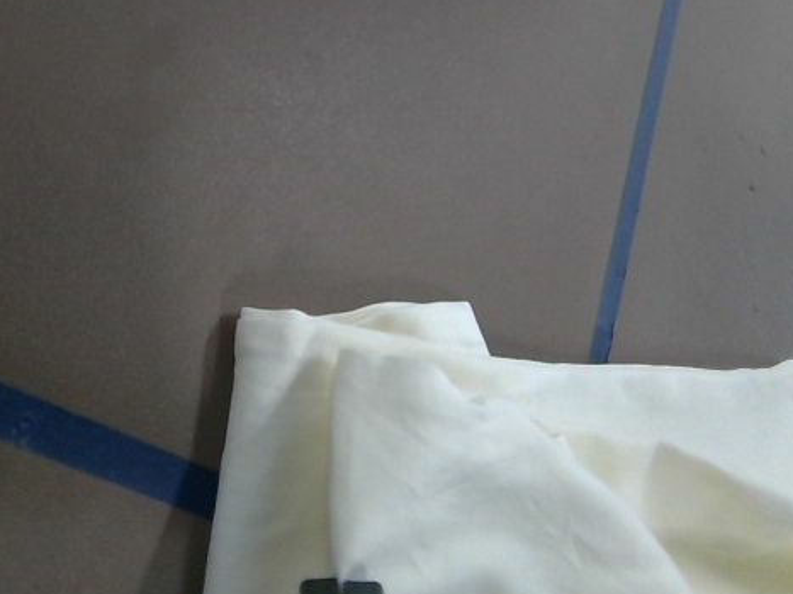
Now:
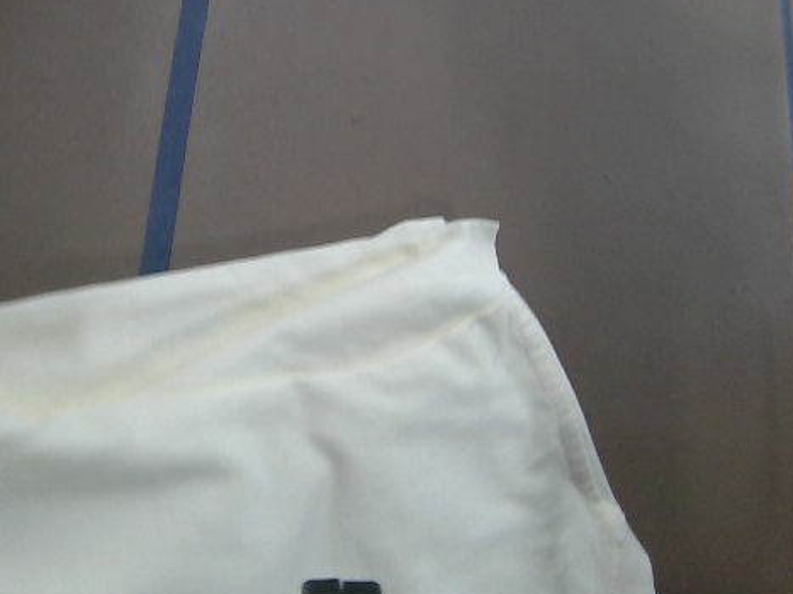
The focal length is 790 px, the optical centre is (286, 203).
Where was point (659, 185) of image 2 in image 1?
out of view
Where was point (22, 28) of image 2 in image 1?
[550, 30]
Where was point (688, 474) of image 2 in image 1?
out of view
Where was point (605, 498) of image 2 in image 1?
out of view
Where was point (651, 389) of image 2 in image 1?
out of view
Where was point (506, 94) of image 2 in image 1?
out of view
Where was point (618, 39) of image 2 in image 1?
out of view
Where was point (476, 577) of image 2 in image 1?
out of view
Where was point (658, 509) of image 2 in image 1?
out of view
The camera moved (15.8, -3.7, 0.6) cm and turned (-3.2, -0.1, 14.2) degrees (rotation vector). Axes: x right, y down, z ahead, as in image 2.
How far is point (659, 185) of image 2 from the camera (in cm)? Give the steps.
In image 1: out of view, so can't triangulate
Depth ≈ 41.3 cm
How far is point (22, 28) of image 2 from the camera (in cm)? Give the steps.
In image 1: (550, 30)
Lens distortion: small
Corrected for the turn = (550, 30) rotated by (3.2, 0.1, -14.2) degrees = (499, -78)
Disparity in x = 499 − 22 = 477 px
Pixels from centre = 499 − 286 = 213 px
Depth = (focal length × move right − pixels from centre × move ahead) / disparity = (790 × 15.8 − 213 × 0.6) / 477 = (12482 − 127.8) / 477 = 12354.2 / 477 = 25.9 cm
